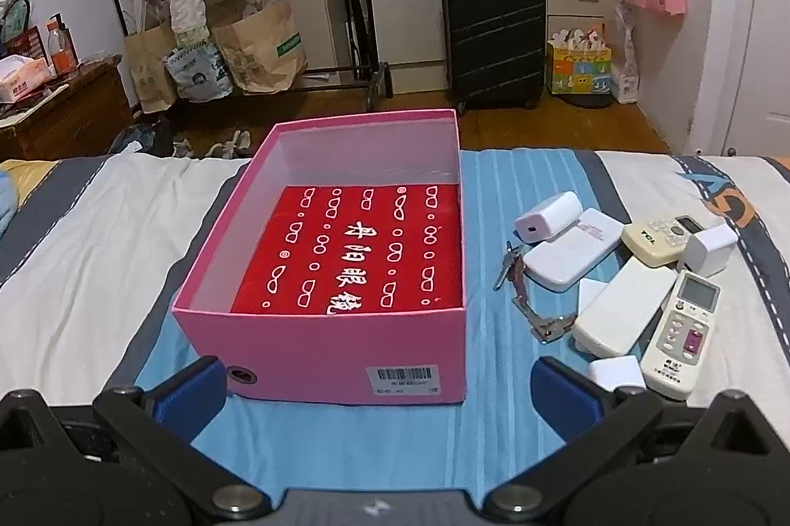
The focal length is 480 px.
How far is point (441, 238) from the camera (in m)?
0.480
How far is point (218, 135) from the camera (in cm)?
181.7
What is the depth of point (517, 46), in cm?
156.5
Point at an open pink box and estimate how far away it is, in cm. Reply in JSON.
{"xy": [329, 347], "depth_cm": 32.7}
